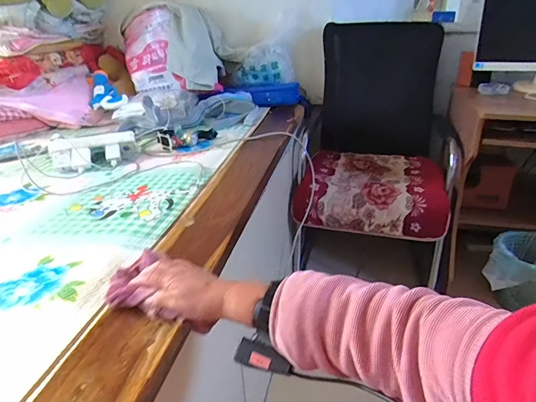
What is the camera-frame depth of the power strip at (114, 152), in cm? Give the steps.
Edges: (48, 154), (138, 150)
True size across the line of sight ≈ 25.5 cm
Size in the image = √((138 - 48)² + (154 - 150)²) = 90 px
Focal length ≈ 380 px
Distance = focal length × true size / size in the image = 380 × 25.5 / 90 = 107.7 cm
